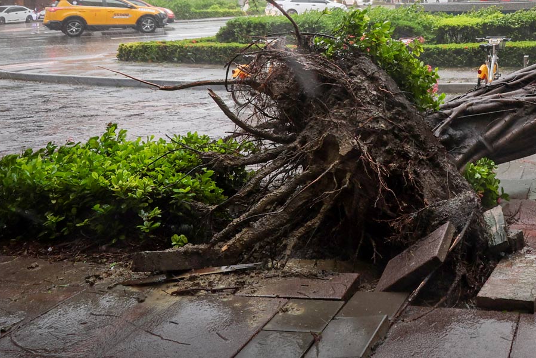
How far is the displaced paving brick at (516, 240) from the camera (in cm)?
446.1
